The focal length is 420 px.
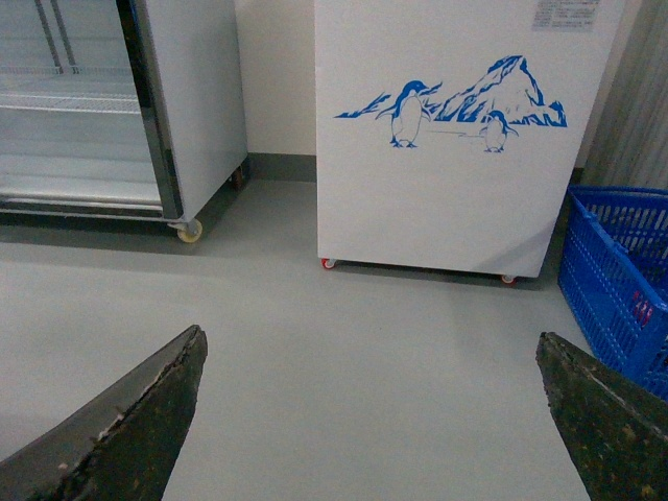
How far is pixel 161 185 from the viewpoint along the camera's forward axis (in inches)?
36.28

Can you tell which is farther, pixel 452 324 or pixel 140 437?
pixel 452 324

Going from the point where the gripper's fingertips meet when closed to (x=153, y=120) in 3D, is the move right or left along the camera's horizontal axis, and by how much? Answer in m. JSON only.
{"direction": "left", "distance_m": 0.377}

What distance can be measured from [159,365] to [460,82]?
76.2cm

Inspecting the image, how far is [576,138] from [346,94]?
424mm

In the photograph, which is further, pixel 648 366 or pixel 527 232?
pixel 527 232

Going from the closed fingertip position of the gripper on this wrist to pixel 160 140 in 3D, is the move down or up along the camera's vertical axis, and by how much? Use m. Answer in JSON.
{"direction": "up", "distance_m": 0.265}

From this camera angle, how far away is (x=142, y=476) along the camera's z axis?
0.07 meters

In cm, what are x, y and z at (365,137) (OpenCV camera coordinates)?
(6.2, -23.1, 80.6)

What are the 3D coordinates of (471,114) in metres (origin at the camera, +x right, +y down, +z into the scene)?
(0.248, -0.257, 0.749)

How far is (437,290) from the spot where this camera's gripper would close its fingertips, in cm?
85.1

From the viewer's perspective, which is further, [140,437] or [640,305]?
[640,305]

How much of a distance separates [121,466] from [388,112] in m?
0.78

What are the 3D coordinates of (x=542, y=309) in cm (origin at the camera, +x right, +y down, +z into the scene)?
(44.4, 11.2, 88.3)

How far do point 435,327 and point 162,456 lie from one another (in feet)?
2.61

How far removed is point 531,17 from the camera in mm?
658

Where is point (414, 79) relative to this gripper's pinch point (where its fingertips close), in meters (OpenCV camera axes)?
(0.135, -0.334, 0.633)

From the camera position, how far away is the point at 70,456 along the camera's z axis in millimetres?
61

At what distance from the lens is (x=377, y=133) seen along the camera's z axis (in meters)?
0.80

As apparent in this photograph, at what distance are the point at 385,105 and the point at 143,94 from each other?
48.1 cm

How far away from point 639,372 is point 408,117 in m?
0.57

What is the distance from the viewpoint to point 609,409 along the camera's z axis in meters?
0.08

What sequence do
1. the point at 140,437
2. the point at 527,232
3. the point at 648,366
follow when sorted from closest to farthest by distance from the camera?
the point at 140,437
the point at 648,366
the point at 527,232

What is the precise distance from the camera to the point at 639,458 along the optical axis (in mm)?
71

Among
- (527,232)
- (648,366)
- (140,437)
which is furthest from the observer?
(527,232)

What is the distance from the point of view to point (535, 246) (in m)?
0.87

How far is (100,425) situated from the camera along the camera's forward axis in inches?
2.62
